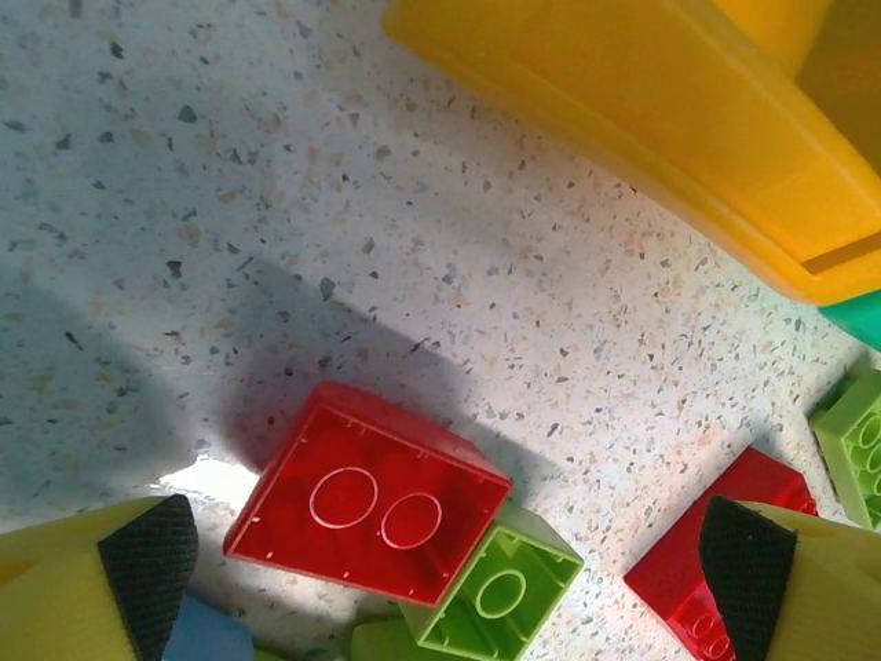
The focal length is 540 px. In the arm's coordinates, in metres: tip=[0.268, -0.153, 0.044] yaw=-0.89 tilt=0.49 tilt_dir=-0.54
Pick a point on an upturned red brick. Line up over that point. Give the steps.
Upturned red brick: at (366, 496)
Where the gripper would land: (413, 481)
Gap right in the picture ≈ -0.011 m
Gap up in the picture ≈ 0.000 m
Picture right, in the arm's axes = (cos(yaw), sin(yaw)) = (cos(-0.89), sin(-0.89)) = (0.629, -0.777)
Picture up, in the arm's axes = (-sin(yaw), cos(yaw)) = (0.777, 0.629)
Move = gap right × picture right + gap up × picture up = -0.011 × (0.629, -0.777) + 0.000 × (0.777, 0.629) = (-0.007, 0.009) m
New position = tip + move = (0.268, -0.153) + (-0.007, 0.009) = (0.261, -0.144) m
Length of the move = √((-0.007)² + 0.009²) = 0.011 m
Lined up already (within 0.02 m)? 0.011 < 0.02, so yes
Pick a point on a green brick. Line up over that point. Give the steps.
Green brick: at (499, 585)
Where the gripper would land: (413, 481)
Gap right in the picture ≈ 0.021 m
Gap up in the picture ≈ -0.036 m
Picture right, in the arm's axes = (cos(yaw), sin(yaw)) = (cos(-0.89), sin(-0.89)) = (0.629, -0.777)
Picture up, in the arm's axes = (-sin(yaw), cos(yaw)) = (0.777, 0.629)
Move = gap right × picture right + gap up × picture up = 0.021 × (0.629, -0.777) + (-0.036) × (0.777, 0.629) = (-0.015, -0.039) m
New position = tip + move = (0.268, -0.153) + (-0.015, -0.039) = (0.253, -0.192) m
Length of the move = √((-0.015)² + (-0.039)²) = 0.042 m
Lined up already (within 0.02 m)? 0.042 ≥ 0.02, so no
